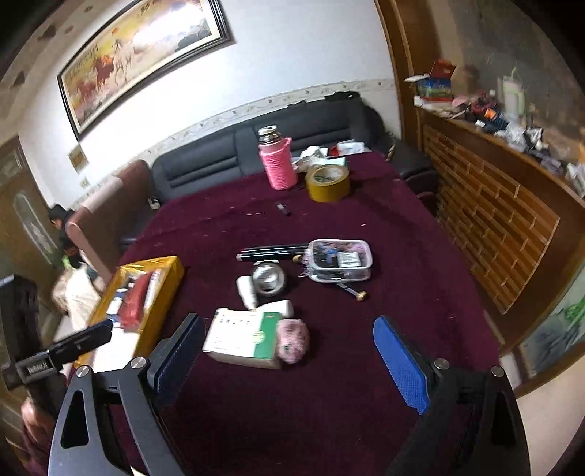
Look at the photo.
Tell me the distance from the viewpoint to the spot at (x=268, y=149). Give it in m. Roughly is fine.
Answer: In camera coordinates, the spot at (x=268, y=149) has a depth of 0.56 meters.
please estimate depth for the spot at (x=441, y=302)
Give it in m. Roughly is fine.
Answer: The range from the camera to the spot at (x=441, y=302) is 0.28 meters.
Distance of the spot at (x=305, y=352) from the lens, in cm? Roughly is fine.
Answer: The distance between the lens and the spot at (x=305, y=352) is 28 centimeters.
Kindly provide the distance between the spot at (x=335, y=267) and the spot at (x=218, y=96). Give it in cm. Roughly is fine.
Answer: distance from the spot at (x=335, y=267) to the spot at (x=218, y=96) is roughly 177 centimeters
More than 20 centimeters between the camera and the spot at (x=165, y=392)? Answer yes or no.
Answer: no
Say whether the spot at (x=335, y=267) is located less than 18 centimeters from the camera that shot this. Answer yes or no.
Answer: no
